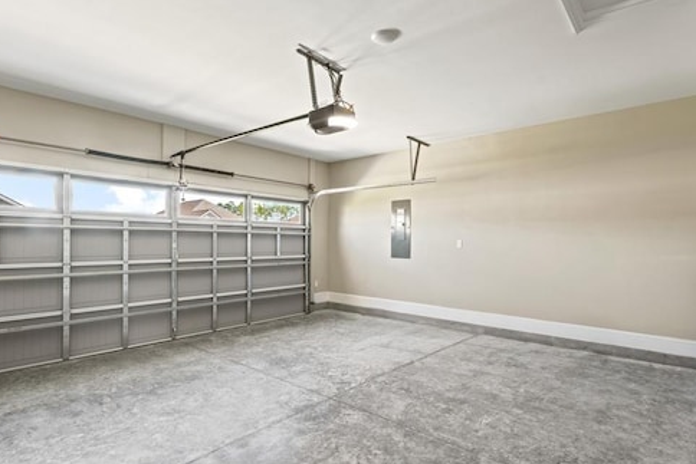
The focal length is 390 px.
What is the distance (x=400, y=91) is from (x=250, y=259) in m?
3.80

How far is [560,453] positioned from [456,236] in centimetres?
402

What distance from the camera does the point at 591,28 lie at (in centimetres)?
295

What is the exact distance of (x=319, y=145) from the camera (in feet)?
22.0

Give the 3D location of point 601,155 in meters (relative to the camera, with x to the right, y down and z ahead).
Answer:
(3.27, -0.98, 4.89)

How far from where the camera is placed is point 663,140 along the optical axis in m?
4.46

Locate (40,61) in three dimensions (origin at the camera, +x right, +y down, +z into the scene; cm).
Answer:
(-286, -159, 369)

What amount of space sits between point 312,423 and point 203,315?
3.68 m

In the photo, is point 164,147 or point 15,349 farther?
point 164,147

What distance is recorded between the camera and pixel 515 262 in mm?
5599

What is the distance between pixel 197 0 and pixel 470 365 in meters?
4.28

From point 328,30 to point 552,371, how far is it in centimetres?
403

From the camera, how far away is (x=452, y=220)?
6314 mm

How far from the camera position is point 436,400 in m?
3.37

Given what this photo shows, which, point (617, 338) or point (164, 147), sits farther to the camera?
point (164, 147)

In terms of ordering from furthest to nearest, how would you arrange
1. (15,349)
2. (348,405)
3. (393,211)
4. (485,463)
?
(393,211), (15,349), (348,405), (485,463)

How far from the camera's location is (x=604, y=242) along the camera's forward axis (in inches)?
190

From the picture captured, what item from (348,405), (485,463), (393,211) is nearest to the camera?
(485,463)

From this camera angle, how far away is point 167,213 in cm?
566

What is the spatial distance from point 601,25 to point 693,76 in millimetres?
1785

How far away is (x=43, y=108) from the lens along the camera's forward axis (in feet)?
15.0

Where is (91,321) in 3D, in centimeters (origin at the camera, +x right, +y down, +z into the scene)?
(-315, 110, 482)

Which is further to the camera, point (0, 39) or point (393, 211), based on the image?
point (393, 211)
